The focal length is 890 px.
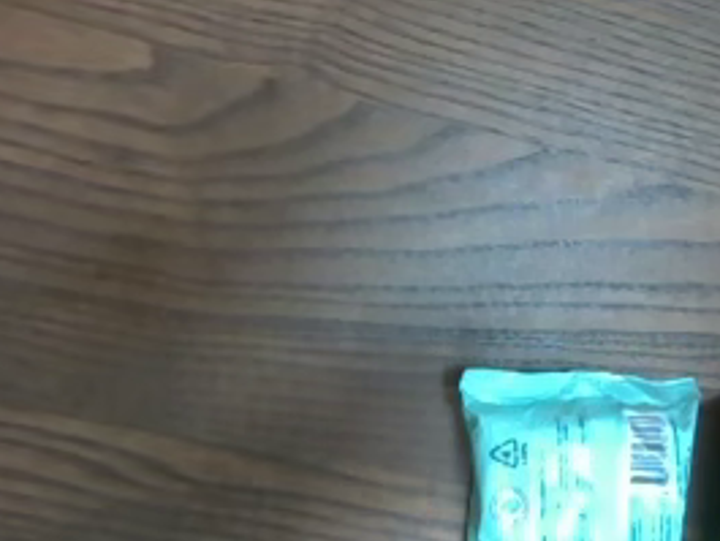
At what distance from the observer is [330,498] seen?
0.302 m

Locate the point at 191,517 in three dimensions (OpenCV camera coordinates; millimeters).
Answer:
(-54, 82, 301)

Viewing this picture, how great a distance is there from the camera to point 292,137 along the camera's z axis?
302mm

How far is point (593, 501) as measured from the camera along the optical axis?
0.900ft

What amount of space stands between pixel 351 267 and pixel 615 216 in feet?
0.307

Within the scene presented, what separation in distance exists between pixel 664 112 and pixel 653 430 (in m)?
0.113

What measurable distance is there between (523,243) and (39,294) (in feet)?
0.516

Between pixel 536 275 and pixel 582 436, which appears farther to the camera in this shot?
pixel 536 275

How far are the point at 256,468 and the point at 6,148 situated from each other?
0.422 feet

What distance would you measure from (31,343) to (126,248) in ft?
0.138

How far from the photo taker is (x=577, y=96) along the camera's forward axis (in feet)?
0.993

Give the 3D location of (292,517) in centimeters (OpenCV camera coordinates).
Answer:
(-2.2, 8.3, 30.1)

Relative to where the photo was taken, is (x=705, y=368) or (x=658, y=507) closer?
(x=658, y=507)

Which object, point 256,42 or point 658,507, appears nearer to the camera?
point 658,507

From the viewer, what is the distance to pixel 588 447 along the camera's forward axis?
27.7cm

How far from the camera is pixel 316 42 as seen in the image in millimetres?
302

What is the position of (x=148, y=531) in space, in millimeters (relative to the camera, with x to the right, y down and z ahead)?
(-67, 86, 301)

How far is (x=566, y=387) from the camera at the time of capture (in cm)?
29.4

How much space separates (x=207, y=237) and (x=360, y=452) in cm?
8.7

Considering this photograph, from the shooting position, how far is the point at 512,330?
0.991 feet

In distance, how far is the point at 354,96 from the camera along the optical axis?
30.2cm
